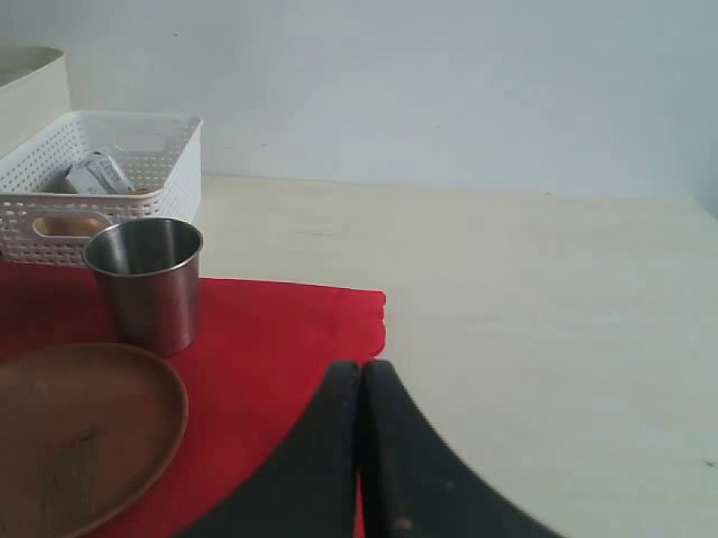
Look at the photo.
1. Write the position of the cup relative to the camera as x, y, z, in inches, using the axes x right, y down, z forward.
(-6.3, 0.4, 16.3)
